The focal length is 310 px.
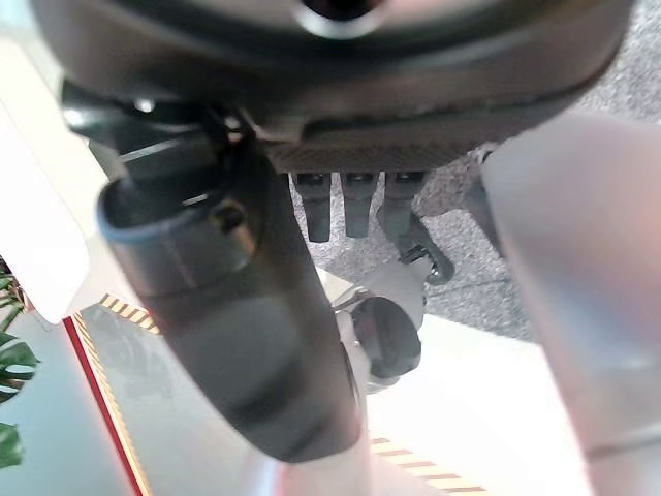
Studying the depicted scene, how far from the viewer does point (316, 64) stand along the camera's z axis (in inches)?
1.86

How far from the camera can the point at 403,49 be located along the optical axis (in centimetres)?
4.5

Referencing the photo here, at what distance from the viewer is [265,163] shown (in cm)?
6.8

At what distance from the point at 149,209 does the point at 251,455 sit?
0.174 metres

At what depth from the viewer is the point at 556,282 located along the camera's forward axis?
0.165 meters

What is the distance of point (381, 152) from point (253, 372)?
5.9 centimetres

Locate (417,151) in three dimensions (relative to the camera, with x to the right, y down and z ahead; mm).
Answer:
(20, -23, 68)

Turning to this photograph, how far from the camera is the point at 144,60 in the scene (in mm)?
47

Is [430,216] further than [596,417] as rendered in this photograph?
Yes

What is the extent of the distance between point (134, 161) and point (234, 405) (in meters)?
0.060

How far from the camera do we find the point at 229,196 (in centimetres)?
6.0

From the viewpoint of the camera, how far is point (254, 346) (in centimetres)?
7.3

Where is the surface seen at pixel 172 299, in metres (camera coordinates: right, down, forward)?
(-0.031, 0.008, 0.063)

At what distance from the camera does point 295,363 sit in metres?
0.078

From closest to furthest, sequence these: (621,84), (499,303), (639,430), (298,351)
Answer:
(298,351) → (639,430) → (621,84) → (499,303)

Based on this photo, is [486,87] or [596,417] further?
[596,417]

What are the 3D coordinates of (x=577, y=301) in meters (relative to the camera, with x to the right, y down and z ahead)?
(0.124, 0.022, 0.155)

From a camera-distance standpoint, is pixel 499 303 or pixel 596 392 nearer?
pixel 596 392

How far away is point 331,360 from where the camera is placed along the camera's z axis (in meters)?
0.088

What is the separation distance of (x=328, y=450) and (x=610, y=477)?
0.123 metres

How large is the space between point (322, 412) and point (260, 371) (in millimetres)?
26

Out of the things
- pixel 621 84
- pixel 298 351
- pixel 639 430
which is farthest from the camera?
pixel 621 84

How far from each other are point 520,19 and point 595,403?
165 millimetres
